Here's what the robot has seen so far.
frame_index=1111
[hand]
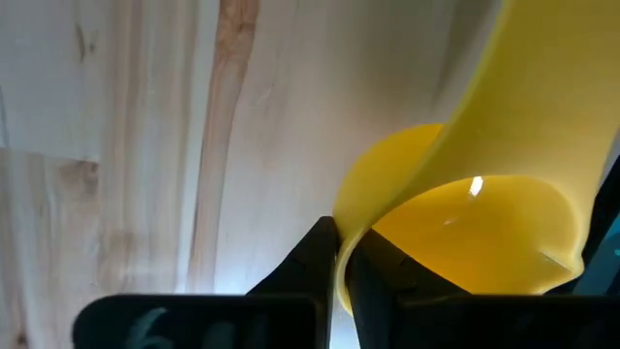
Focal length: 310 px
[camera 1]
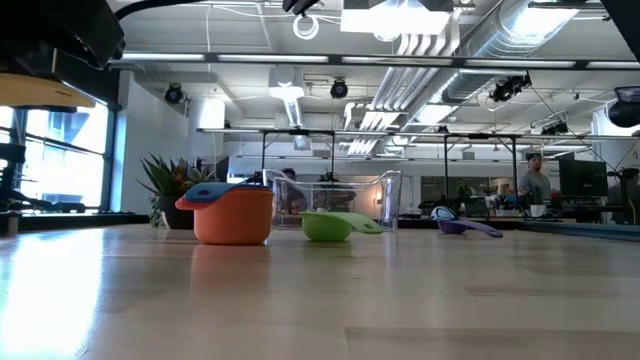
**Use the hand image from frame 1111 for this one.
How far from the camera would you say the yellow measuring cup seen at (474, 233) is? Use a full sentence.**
The yellow measuring cup seen at (474, 233) appears at a camera distance of 129 mm.

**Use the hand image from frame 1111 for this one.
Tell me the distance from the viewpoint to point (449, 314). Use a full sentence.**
The depth of point (449, 314) is 40 mm.

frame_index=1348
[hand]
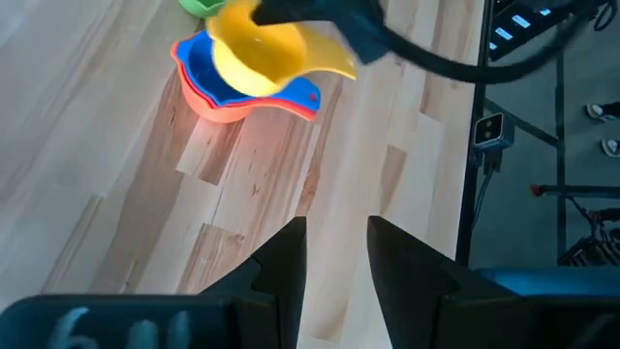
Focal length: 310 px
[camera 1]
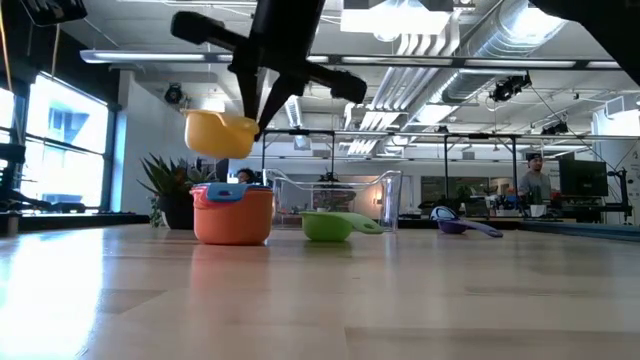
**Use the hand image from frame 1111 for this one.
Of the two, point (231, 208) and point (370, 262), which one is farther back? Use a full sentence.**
Measured from the camera, the farther of point (231, 208) and point (370, 262) is point (231, 208).

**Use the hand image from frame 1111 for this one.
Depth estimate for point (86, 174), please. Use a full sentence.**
Point (86, 174) appears at a camera distance of 143 mm.

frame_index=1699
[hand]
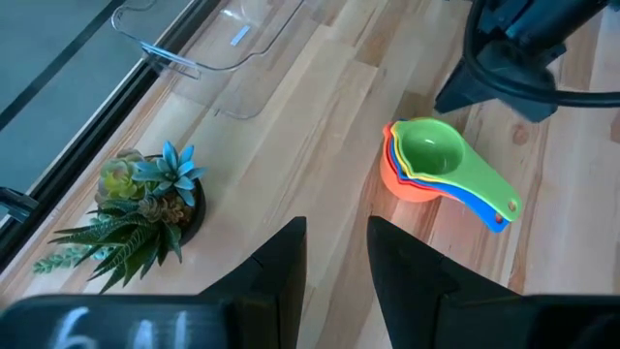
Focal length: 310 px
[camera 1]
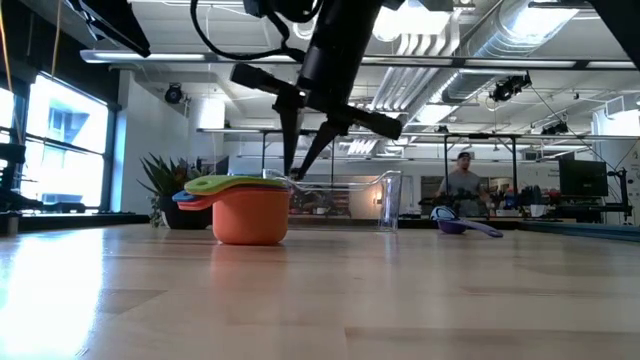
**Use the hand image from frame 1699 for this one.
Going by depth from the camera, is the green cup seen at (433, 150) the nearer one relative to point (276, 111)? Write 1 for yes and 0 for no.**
1

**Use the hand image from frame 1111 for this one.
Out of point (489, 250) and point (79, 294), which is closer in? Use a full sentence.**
For point (489, 250) versus point (79, 294), closer to the camera is point (489, 250).

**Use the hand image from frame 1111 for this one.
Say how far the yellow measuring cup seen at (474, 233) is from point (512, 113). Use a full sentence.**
From the yellow measuring cup seen at (474, 233) to point (512, 113) it is 52 mm.

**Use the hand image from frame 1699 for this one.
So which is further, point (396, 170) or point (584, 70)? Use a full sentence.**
Between point (396, 170) and point (584, 70), the one lying at greater depth is point (584, 70).

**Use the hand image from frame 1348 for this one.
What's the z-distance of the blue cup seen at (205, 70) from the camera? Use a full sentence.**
From where the picture was taken, the blue cup seen at (205, 70) is about 291 mm away.

